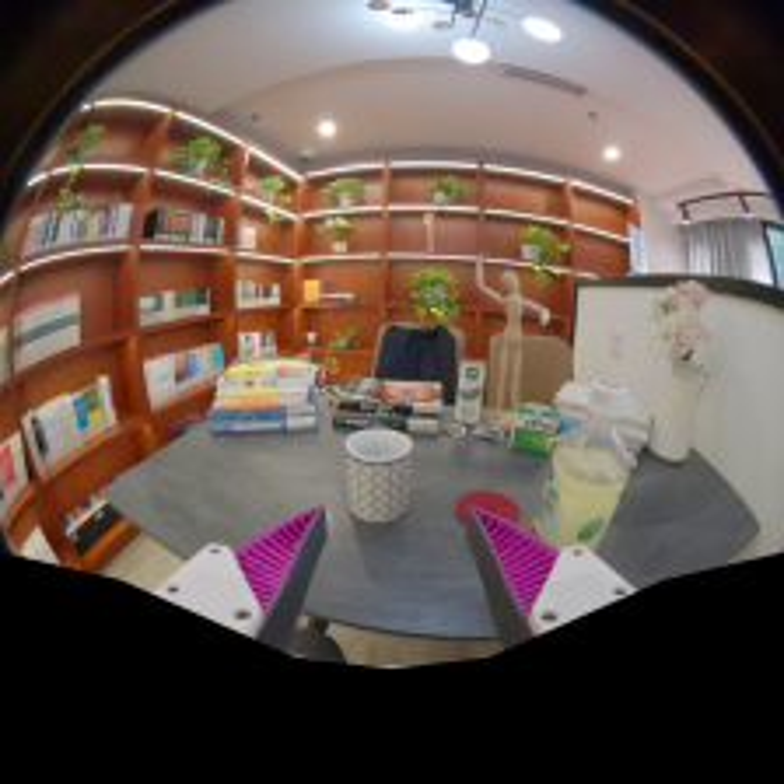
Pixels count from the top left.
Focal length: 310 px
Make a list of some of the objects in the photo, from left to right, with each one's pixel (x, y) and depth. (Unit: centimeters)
1. green potted plant: [274, 187]; 190.4 cm
2. green potted plant: [337, 229]; 236.4 cm
3. green potted plant: [341, 190]; 219.9 cm
4. green potted plant: [341, 341]; 268.7 cm
5. white patterned cup: [376, 456]; 38.9 cm
6. chair: [411, 351]; 123.7 cm
7. green potted plant: [435, 292]; 226.5 cm
8. green potted plant: [446, 190]; 207.2 cm
9. red round coaster: [495, 502]; 38.4 cm
10. wooden mannequin figure: [509, 376]; 61.8 cm
11. green box: [533, 428]; 50.8 cm
12. green potted plant: [540, 246]; 202.1 cm
13. chair: [547, 369]; 123.3 cm
14. plastic drink bottle: [589, 477]; 17.8 cm

